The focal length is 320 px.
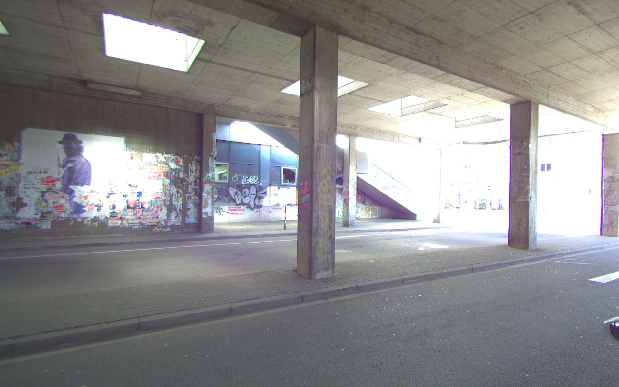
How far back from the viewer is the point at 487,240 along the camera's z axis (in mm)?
10856

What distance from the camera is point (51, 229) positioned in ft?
32.8

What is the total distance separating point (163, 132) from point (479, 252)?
10.9 metres

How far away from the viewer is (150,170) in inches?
450

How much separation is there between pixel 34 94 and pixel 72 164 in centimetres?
220

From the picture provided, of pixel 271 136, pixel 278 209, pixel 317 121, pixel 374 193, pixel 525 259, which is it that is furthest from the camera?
pixel 374 193

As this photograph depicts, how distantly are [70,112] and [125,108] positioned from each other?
5.18 feet

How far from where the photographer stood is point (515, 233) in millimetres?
9080

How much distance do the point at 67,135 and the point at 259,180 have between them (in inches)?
345

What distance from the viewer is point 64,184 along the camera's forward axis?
10190 millimetres

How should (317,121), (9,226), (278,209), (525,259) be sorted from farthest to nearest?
(278,209), (9,226), (525,259), (317,121)

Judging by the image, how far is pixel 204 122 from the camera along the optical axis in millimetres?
12247

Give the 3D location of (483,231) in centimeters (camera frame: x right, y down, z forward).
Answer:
(756, 151, 1398)

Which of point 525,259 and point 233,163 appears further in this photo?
point 233,163

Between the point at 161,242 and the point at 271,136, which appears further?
the point at 271,136

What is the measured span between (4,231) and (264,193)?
10.5 metres

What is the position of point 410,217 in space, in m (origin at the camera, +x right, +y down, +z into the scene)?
(6.49, 1.39, 20.91)

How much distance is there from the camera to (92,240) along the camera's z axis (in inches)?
377

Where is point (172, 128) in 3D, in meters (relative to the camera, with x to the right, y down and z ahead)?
(-5.18, -2.41, 11.84)

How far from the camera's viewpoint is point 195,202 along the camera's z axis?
485 inches

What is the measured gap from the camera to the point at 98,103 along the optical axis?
10639mm

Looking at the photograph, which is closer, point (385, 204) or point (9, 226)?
point (9, 226)

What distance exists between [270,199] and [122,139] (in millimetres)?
8219
